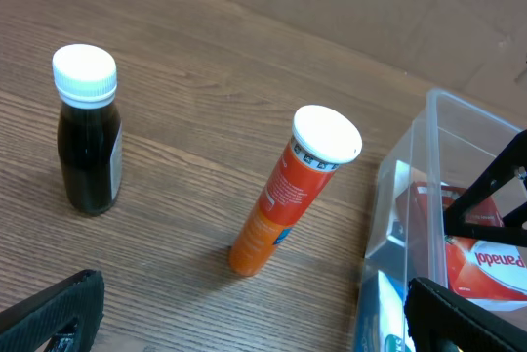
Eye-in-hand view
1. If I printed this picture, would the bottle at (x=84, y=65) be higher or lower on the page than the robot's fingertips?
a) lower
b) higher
b
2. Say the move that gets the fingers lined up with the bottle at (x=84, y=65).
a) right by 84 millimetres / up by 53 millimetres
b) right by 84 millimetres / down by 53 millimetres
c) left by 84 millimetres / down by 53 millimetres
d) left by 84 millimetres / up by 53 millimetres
d
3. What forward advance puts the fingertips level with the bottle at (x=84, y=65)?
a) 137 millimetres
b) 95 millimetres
b
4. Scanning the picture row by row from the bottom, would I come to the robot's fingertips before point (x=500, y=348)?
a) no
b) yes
a
